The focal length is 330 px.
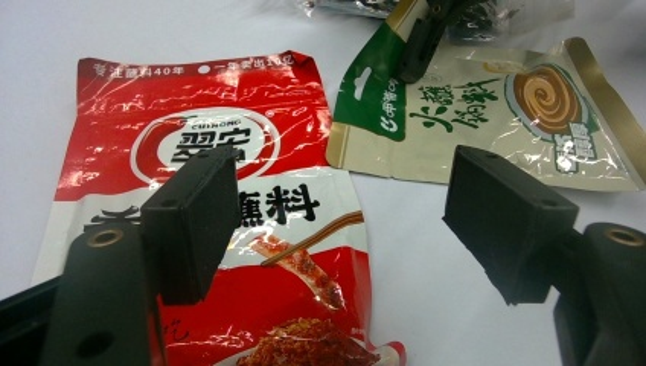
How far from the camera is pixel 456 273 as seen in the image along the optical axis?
160 millimetres

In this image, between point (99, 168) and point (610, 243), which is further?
point (99, 168)

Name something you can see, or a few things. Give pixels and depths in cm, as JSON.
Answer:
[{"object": "red packet", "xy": [206, 115], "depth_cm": 21.1}, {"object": "beige packet", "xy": [488, 115], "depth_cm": 21.1}]

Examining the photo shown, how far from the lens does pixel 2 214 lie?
170 millimetres

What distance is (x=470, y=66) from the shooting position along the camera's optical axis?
241 mm

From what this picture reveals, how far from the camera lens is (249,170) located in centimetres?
18.8

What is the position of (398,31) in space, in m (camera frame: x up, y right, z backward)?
(0.099, 0.049, -0.214)

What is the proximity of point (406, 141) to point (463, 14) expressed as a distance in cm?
15.0

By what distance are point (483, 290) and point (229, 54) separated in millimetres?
240

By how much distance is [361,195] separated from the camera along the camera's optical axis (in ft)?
0.607

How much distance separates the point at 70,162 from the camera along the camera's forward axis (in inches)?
7.28

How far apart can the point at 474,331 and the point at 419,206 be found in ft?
0.217

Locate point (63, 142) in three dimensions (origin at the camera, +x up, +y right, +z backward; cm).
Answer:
(2.5, -15.9, -20.1)

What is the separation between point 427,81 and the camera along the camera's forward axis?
9.21 inches

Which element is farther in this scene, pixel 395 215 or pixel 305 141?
pixel 305 141

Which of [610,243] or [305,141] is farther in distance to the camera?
[305,141]

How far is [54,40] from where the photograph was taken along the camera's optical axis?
0.266 meters
